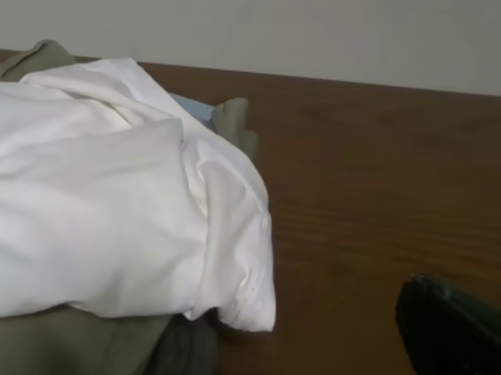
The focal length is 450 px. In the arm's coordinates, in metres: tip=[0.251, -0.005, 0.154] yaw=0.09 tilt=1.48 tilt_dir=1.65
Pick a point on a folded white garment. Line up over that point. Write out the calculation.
Folded white garment: pixel (8, 208)
Spot straight below the gripper: below the picture
Gap right in the picture ≈ -0.075 m
Gap up in the picture ≈ 0.093 m
Picture right, in the arm's axes = (cos(yaw), sin(yaw)) = (cos(0.09), sin(0.09)) = (0.996, 0.090)
Picture up, in the arm's axes = (-sin(yaw), cos(yaw)) = (-0.090, 0.996)
Move = gap right * picture right + gap up * picture up = -0.075 * (0.996, 0.090) + 0.093 * (-0.090, 0.996) = (-0.083, 0.086) m
Goal = tip + move = (0.251, -0.005) + (-0.083, 0.086) = (0.168, 0.081) m
Distance to move = sqrt((-0.083)^2 + 0.086^2) = 0.120 m
Lined up to begin with (within 0.02 m)? 0.120 >= 0.02, so no
